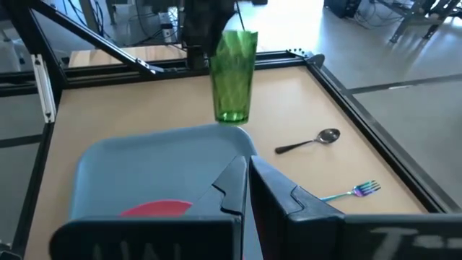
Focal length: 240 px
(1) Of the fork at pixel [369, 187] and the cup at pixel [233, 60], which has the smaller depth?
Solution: cup
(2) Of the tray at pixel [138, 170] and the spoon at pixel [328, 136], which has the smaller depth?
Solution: tray
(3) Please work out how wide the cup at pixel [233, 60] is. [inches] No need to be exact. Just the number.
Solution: 3
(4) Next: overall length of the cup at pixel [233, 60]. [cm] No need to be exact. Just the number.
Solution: 16
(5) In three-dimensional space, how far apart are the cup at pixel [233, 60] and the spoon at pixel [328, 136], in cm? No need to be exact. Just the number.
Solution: 33
